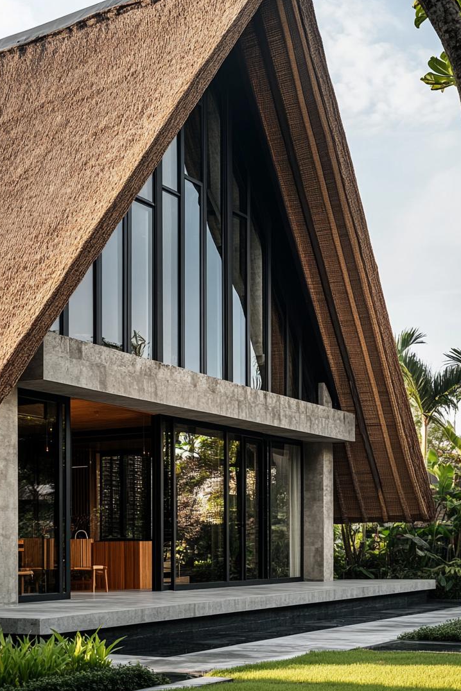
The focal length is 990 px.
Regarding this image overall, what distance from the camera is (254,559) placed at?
1624cm

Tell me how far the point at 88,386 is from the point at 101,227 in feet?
7.12

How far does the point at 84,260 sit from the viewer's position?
9.48 metres

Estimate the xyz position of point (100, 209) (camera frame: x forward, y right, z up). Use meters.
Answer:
(9.66, -1.27, 1.33)

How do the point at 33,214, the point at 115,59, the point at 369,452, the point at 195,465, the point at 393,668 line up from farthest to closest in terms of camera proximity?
the point at 369,452
the point at 195,465
the point at 115,59
the point at 33,214
the point at 393,668

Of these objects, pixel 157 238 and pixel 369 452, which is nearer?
pixel 157 238

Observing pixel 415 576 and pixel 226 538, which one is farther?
pixel 415 576

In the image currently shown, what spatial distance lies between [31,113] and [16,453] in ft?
13.8

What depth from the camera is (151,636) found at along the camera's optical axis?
10.9 m

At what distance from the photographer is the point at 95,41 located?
12809 millimetres

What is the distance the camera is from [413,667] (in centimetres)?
849

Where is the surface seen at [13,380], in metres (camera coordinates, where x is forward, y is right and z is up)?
(8.84, -1.93, -0.32)

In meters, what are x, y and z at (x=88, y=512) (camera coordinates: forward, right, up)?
(16.06, -2.28, -2.69)

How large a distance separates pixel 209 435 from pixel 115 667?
23.8 ft

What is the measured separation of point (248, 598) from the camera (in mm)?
12683

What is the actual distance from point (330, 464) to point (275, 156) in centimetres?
578

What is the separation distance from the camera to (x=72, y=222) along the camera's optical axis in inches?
386

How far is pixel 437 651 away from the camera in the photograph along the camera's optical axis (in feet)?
32.5

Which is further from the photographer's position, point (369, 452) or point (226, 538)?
point (369, 452)

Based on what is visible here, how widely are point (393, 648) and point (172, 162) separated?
7102 mm

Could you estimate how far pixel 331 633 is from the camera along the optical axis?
40.7ft

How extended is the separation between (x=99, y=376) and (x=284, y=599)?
4.51 m

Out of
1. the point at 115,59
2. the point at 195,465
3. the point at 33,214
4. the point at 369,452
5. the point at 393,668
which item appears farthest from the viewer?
the point at 369,452
